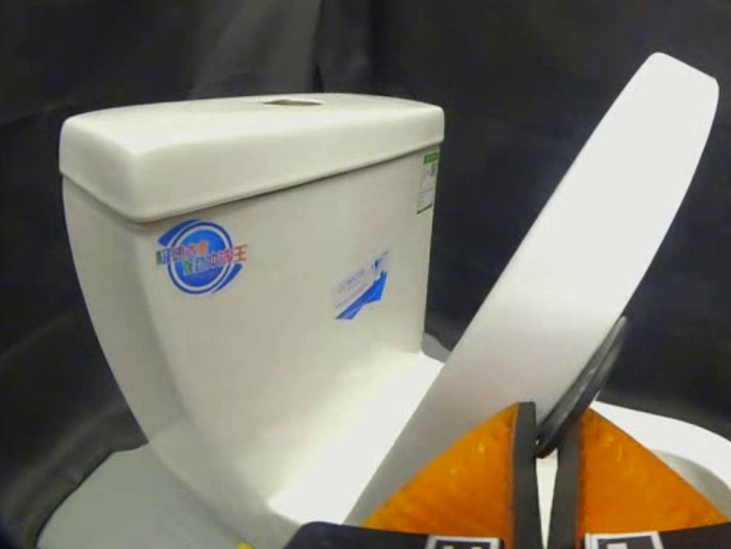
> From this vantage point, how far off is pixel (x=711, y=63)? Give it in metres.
0.622 m
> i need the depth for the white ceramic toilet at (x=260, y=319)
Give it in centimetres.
32.6 cm
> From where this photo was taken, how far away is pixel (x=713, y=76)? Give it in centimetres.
63.2 cm
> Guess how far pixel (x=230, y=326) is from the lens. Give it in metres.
0.301 m
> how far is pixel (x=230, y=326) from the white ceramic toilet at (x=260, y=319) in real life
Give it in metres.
0.030 m
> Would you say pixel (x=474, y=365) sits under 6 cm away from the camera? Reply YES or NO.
NO
